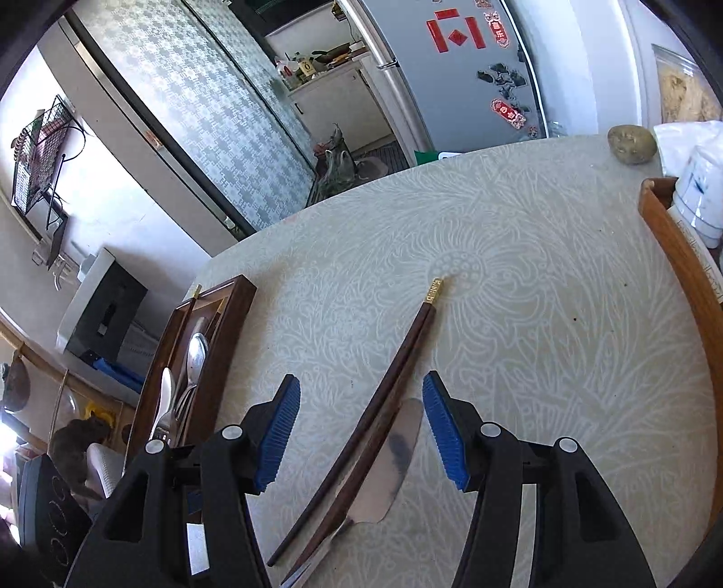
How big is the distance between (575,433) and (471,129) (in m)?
0.797

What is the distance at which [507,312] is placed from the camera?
0.162 metres

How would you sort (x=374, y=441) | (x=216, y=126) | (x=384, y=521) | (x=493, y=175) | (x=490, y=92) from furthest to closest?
(x=216, y=126)
(x=490, y=92)
(x=493, y=175)
(x=374, y=441)
(x=384, y=521)

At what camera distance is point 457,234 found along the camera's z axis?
0.222 m

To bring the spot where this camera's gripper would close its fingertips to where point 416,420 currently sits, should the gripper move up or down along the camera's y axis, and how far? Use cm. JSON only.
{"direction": "down", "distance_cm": 3.2}

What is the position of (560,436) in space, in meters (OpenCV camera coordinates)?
(0.105, 0.069, 0.105)

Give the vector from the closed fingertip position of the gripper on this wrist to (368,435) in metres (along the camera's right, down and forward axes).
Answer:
(0.004, 0.044, 0.029)

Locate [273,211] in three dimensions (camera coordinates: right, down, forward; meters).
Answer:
(-0.395, -0.420, 1.160)

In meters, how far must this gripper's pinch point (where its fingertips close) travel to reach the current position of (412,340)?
0.061

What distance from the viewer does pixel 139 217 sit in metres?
0.582

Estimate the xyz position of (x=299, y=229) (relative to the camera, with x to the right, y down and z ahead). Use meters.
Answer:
(-0.084, -0.104, 0.366)

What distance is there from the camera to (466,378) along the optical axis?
0.152m

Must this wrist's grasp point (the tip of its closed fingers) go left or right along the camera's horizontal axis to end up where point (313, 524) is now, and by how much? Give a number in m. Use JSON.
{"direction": "left", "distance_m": 0.031}

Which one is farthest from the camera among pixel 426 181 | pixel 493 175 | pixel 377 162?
pixel 377 162

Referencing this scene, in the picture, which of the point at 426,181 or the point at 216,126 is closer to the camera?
the point at 426,181

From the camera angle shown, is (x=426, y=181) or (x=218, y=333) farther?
(x=426, y=181)

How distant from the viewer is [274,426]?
3.30 inches

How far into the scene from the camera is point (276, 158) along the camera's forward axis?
1.293 m

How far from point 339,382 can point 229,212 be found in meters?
0.921

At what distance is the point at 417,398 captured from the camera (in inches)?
6.29

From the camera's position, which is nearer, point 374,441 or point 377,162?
point 374,441

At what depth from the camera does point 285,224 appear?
39.7 centimetres

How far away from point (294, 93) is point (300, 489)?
2173 mm

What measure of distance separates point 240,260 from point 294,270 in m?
0.153

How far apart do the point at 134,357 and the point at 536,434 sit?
1325 mm

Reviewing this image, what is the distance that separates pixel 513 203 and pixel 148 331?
1426 mm

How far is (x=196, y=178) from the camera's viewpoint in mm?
756
